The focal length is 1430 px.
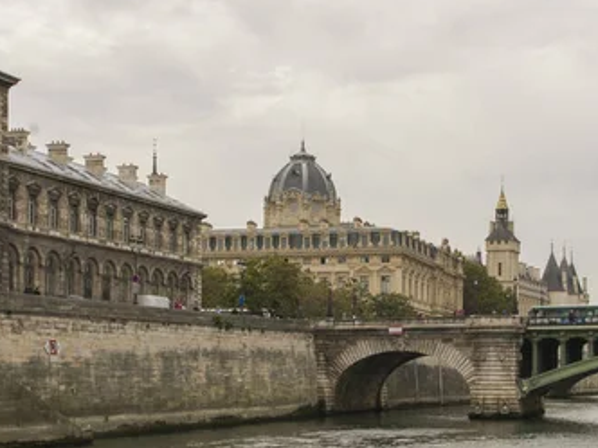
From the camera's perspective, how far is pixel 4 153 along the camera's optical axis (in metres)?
68.4

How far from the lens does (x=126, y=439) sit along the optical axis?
61663 millimetres

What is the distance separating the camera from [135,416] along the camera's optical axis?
65377 mm

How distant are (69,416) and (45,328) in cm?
383

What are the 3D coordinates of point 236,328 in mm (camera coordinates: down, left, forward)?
(5748, 3419, 78642)

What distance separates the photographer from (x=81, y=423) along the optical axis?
59.4 meters

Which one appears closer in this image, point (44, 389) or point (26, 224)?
point (44, 389)

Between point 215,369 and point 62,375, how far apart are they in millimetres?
15955

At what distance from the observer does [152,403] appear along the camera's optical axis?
221 feet

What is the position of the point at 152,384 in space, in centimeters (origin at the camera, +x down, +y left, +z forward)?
(758, 694, 6761)

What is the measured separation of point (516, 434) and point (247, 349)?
17.0 meters

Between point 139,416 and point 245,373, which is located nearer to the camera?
point 139,416

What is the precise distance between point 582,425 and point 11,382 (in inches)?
1493

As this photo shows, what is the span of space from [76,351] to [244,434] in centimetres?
1059

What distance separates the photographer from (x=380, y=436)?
68.3m

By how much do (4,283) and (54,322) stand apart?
10358 millimetres

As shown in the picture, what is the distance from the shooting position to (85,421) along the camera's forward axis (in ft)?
198

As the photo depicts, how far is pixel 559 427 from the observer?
76944 millimetres

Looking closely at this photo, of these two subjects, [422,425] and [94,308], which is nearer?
[94,308]

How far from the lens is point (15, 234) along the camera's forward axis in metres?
75.1

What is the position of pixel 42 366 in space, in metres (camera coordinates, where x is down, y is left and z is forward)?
(5.85, 10.56, 58.83)
